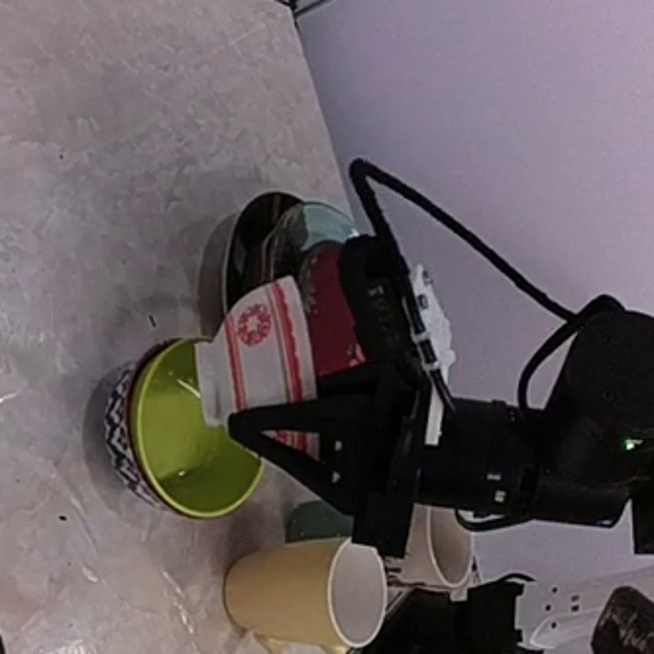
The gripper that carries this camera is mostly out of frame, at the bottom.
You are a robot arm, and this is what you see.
What is the projected distance from the fingertips to the green bowl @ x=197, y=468 along the approach direction? Answer: The forward offset of the green bowl from the gripper's fingertips along the tool axis is 30.3cm.
left or right of the gripper, the green bowl? Answer: Measured against the claw, the green bowl lies left.
